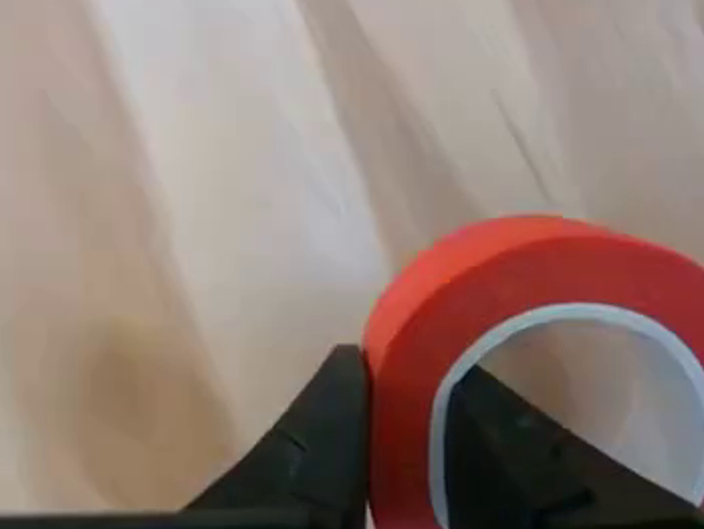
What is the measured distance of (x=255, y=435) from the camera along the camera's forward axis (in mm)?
143

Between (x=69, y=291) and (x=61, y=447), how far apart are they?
1.31 inches

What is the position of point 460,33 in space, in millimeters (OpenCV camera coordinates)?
(26, -55, 157)

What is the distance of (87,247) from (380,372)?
8.2 centimetres

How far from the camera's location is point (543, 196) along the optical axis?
15.6 cm

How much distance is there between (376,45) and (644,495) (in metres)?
0.120

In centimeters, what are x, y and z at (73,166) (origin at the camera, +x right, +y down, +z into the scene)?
(-6.2, -2.2, 14.4)

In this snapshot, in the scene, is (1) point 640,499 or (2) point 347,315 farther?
(2) point 347,315

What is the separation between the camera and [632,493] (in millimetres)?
62

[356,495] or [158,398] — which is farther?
[158,398]

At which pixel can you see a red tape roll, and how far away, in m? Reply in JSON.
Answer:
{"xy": [569, 400], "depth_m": 0.145}

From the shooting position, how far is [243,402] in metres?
0.143

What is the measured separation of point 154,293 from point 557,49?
112 millimetres

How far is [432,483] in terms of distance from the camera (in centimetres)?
9.3

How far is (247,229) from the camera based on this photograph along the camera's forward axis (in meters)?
0.147

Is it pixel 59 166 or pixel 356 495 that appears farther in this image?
pixel 59 166

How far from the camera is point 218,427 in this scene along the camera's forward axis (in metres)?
0.142

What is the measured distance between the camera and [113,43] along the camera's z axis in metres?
0.148
